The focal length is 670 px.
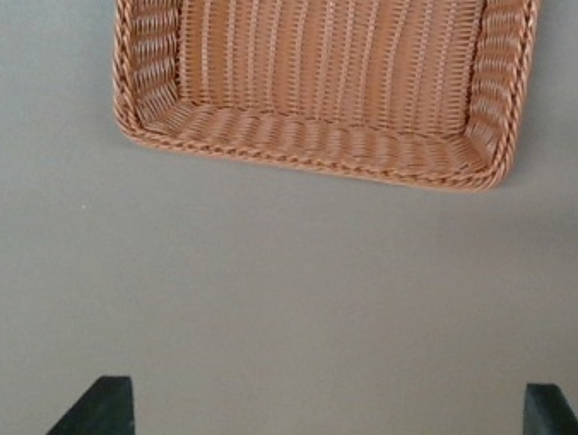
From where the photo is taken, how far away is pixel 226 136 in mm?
598

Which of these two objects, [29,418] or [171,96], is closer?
[171,96]

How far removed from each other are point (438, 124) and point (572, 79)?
0.13 metres

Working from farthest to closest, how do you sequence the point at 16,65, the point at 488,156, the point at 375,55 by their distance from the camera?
the point at 16,65, the point at 375,55, the point at 488,156

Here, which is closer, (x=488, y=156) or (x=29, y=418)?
(x=488, y=156)

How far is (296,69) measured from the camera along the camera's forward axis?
607 mm

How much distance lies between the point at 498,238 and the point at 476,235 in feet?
0.07

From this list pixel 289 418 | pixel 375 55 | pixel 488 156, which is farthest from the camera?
pixel 289 418

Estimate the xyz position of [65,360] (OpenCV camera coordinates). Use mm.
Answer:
(-227, 146, 728)

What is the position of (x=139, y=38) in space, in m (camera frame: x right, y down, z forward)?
(-0.127, -0.154, 0.578)

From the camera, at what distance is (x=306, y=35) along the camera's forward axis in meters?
0.60

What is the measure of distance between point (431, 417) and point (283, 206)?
0.27 m

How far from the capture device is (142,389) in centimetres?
72.4

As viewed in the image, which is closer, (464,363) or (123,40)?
(123,40)

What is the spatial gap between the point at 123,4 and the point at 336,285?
323 millimetres

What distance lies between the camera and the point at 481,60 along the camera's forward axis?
0.57 meters

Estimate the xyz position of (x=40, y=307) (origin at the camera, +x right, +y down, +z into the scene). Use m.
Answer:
(-0.250, 0.090, 0.716)

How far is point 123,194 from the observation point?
0.67m

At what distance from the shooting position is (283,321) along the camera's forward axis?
681mm

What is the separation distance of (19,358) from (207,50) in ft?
1.25

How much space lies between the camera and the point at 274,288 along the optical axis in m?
0.67

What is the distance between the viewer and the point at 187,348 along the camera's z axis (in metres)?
0.70

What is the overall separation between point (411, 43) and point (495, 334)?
0.30 metres
